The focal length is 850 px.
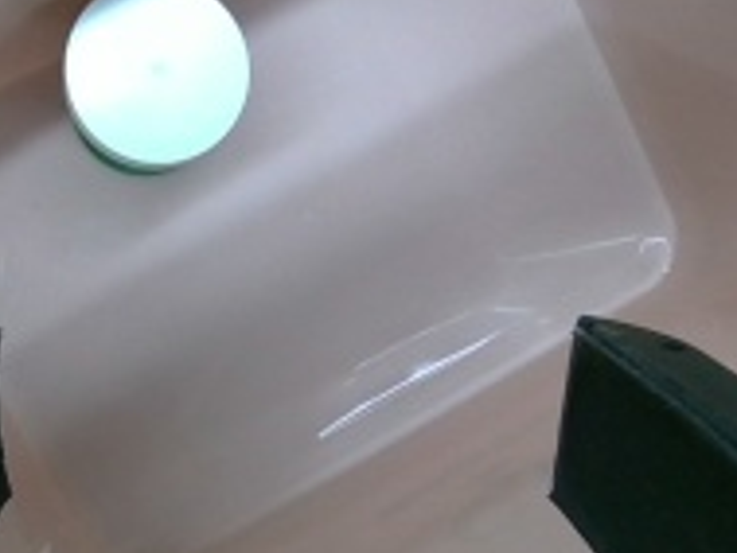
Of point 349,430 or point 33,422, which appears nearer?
point 33,422

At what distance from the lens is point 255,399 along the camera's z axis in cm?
24.4

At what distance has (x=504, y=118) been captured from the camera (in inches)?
10.49

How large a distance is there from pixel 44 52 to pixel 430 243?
0.123 meters

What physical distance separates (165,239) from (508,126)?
0.108 metres

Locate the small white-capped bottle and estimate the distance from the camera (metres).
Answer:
(154, 72), 0.178 metres

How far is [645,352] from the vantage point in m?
0.096

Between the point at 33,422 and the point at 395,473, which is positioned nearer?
the point at 33,422

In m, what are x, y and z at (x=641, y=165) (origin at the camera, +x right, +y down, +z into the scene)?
(0.081, -0.033, 0.282)

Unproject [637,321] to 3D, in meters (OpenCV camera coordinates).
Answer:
(0.079, 0.014, 0.276)

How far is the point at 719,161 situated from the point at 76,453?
0.652 feet

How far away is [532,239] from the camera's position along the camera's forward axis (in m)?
0.271

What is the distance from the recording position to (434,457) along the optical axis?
242 mm

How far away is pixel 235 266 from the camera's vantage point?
0.789ft

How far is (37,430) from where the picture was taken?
223mm

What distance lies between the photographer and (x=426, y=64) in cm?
25.7

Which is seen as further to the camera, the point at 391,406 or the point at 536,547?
the point at 391,406

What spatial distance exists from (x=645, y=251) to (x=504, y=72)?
2.81 inches
